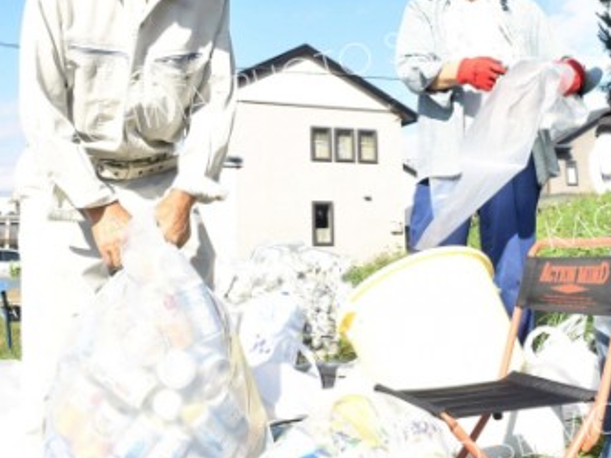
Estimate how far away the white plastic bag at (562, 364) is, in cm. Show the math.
Endpoints: (567, 316), (567, 419)
Real span: about 33.0 cm
Apparent span = 419 - 316 = 103 px
Focal length: about 940 px
Depth = focal length * real span / apparent span = 940 * 33.0 / 103 = 301.2 cm
